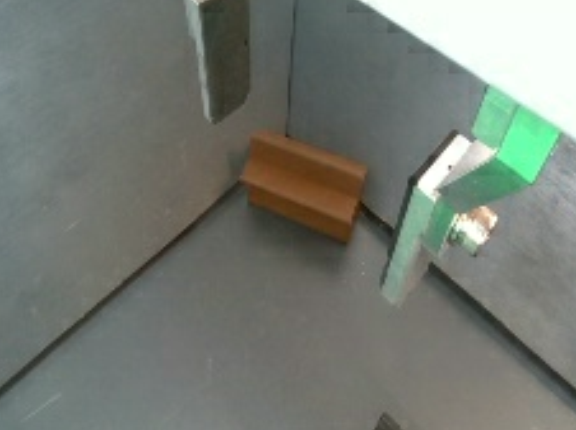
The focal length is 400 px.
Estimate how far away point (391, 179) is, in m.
0.351
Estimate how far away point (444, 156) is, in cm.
11.7
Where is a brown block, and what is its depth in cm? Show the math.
Location: (317, 187)
Edge pixels: (247, 164), (358, 204)
Span in pixels = √((358 − 247)² + (204 − 164)²) = 118 px
Real span ≈ 9.9 cm
Distance = focal length × real span / span in pixels = 400 × 9.9 / 118 = 33.6 cm
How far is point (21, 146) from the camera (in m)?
0.288
